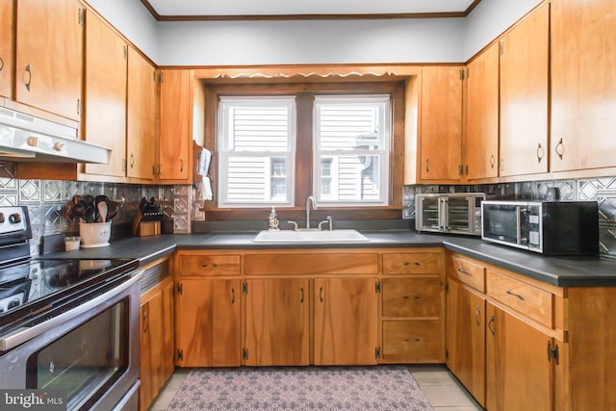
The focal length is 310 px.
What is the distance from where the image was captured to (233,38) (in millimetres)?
2436

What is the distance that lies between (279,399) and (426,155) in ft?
6.72

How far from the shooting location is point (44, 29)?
1386 millimetres

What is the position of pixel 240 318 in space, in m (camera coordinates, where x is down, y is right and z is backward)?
(0.78, -0.47, -2.12)

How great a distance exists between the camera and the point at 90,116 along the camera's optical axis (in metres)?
1.68

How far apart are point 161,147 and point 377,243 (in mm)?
1845

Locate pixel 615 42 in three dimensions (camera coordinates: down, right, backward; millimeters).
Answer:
(-690, 1304, -1294)

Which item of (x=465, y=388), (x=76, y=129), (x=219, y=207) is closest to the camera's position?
(x=76, y=129)

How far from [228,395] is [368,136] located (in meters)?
2.31

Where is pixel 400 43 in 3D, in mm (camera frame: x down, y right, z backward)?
(-1290, 741, -2434)

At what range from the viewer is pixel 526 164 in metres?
1.80

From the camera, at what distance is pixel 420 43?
2.44 m

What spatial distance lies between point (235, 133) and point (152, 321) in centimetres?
172

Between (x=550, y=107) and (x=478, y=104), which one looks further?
(x=478, y=104)

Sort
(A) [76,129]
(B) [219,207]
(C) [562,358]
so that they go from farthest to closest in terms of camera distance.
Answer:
1. (B) [219,207]
2. (A) [76,129]
3. (C) [562,358]

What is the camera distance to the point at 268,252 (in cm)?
212

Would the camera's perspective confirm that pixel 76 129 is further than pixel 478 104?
No

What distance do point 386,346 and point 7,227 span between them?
2.29 meters

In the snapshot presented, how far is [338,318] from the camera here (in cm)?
214

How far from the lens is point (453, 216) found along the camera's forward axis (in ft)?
7.75

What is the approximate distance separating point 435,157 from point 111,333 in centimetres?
241

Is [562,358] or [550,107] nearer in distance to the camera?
[562,358]

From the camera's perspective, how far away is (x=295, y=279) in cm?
213
